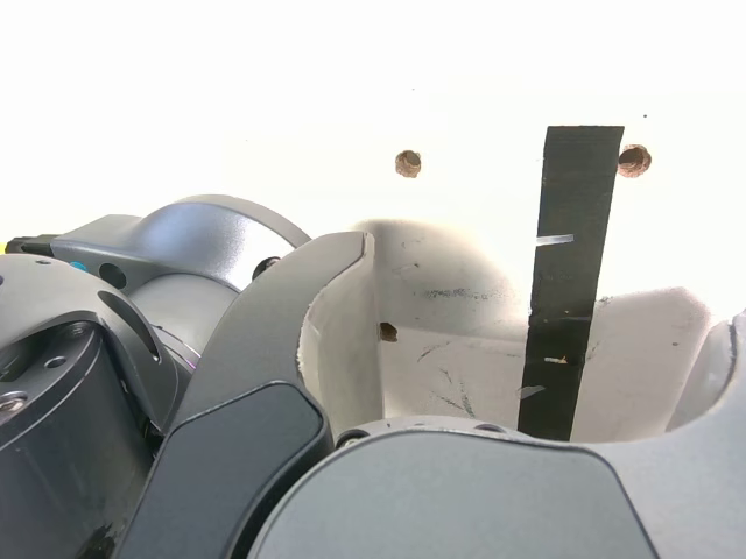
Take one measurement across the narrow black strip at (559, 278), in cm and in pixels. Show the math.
True span ≈ 2.0 cm
Edge pixels: (534, 274), (596, 284)
Span in pixels = √((596 - 534)² + (284 - 274)²) = 63 px
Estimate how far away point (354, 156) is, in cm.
15.2
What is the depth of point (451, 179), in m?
0.146
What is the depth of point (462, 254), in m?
0.157
